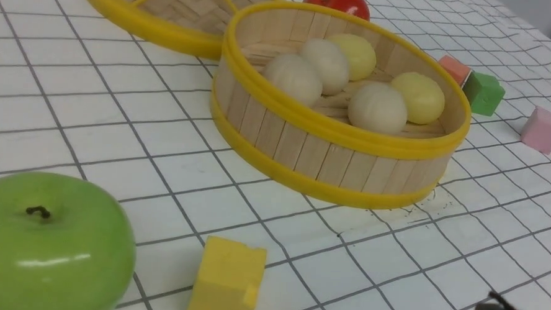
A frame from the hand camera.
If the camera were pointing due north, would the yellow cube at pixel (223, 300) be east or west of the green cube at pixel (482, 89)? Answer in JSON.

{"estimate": "west"}

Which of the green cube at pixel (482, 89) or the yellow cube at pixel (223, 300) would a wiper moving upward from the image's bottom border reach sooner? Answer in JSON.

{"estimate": "the yellow cube"}

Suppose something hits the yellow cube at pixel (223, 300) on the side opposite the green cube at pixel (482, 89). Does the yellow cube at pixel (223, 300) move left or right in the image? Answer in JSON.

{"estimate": "right"}

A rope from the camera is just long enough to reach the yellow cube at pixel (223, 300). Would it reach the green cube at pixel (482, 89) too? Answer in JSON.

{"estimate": "no"}

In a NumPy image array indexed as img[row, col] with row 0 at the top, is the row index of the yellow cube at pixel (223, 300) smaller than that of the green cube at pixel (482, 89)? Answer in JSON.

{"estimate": "no"}

